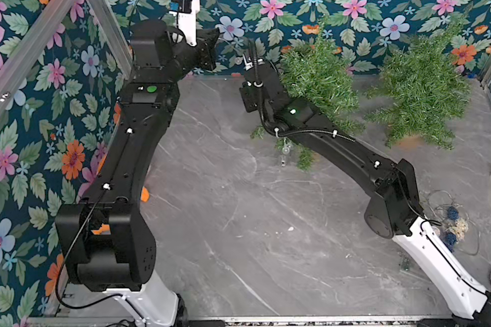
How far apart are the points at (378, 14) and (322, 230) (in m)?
0.632
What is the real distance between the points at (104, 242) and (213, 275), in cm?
41.7
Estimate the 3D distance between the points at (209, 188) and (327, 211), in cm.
31.6
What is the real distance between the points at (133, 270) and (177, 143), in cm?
63.0
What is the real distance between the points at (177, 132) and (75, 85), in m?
0.291
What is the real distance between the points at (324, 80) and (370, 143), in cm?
33.9
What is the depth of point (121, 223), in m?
0.438
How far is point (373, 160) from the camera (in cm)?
64.3
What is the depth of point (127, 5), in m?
1.054
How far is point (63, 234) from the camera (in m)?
0.441
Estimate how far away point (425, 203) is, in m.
0.938
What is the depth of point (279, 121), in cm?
71.5
